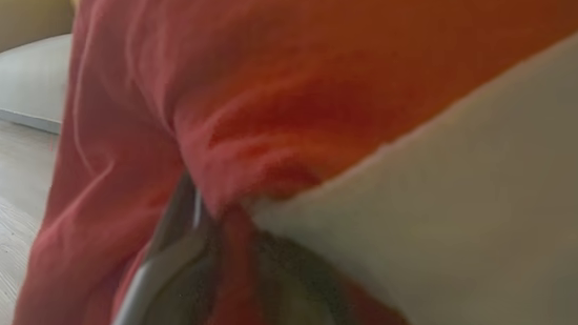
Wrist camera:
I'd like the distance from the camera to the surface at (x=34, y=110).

About 206.7 cm.

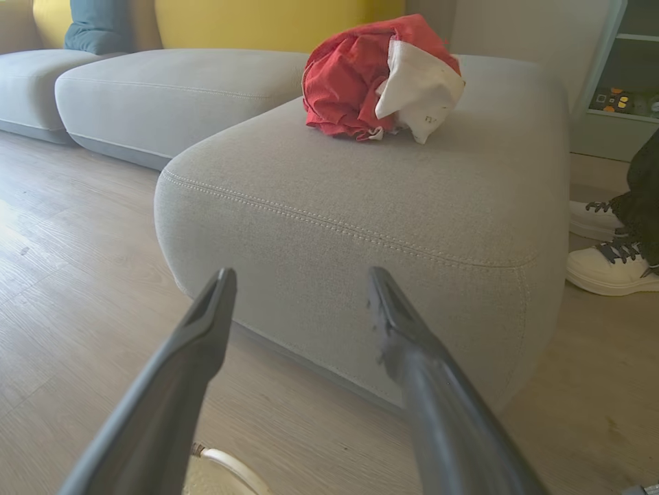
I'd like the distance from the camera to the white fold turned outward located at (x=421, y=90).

About 39.4 cm.

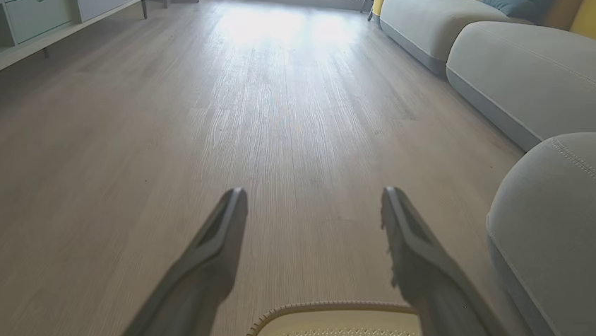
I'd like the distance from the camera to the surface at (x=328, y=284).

About 69.5 cm.

